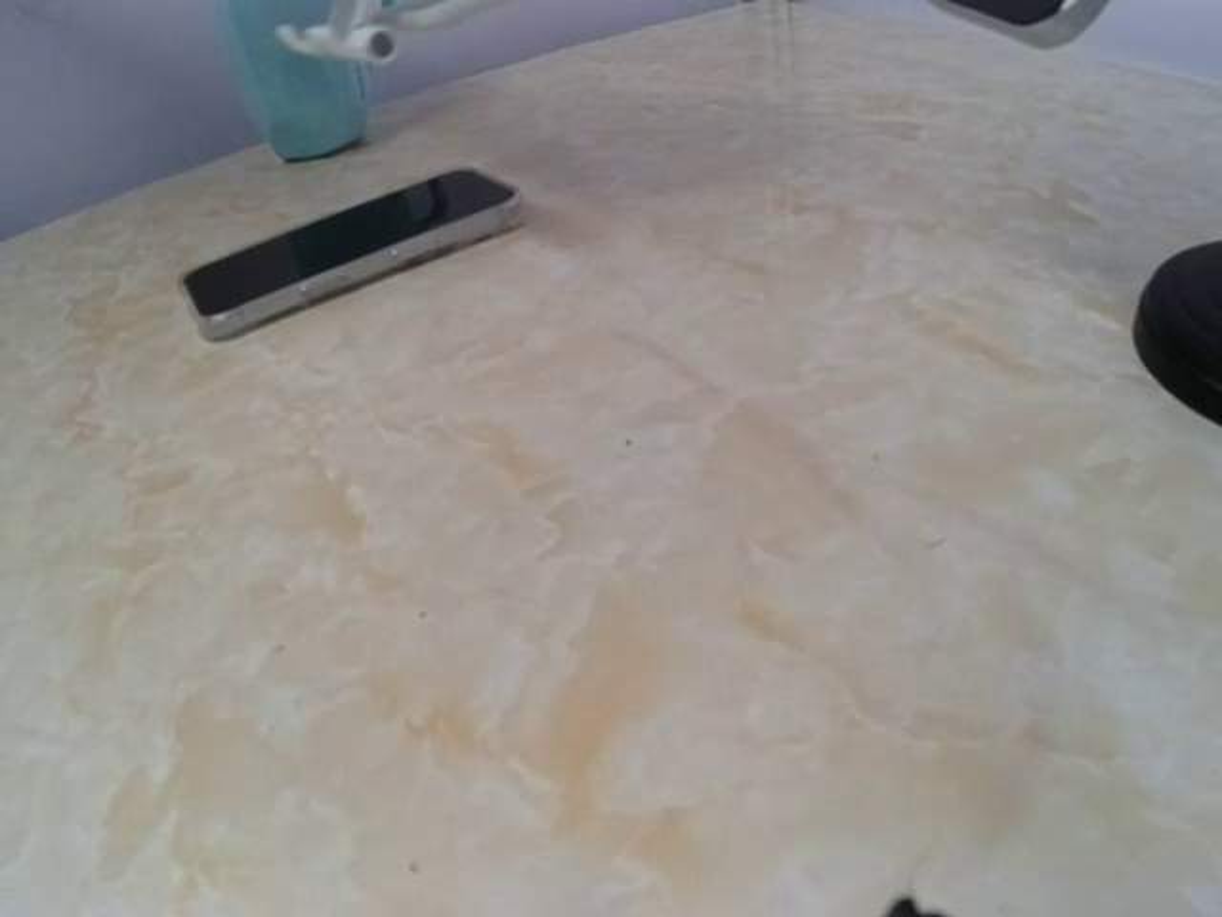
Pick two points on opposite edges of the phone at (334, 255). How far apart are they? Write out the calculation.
Physical size ~ 14.9 cm
Endpoints: (191, 311), (511, 187)
Size in pixels = sqrt((511 - 191)**2 + (311 - 187)**2) = 343 px
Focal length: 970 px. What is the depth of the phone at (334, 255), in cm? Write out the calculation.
Depth = focal length * physical size / size in pixels = 970 * 14.9 / 343 = 42.1 cm
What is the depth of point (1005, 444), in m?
0.251
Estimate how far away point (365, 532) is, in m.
0.260
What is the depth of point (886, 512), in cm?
23.6
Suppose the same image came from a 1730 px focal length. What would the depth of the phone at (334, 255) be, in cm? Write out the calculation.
Depth = focal length * physical size / size in pixels = 1730 * 14.9 / 343 = 75.2 cm
